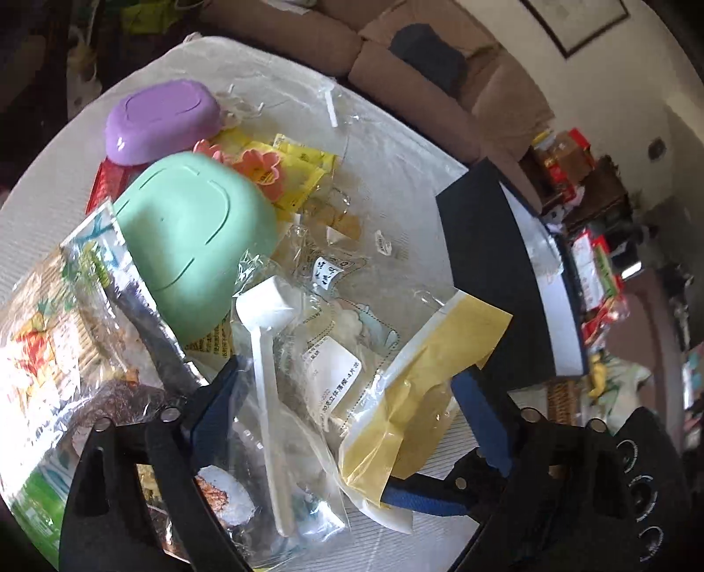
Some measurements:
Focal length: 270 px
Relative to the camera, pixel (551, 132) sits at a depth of 1399 mm.
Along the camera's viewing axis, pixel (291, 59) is 660 mm out.
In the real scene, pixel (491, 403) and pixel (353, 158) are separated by 335 mm, point to point.
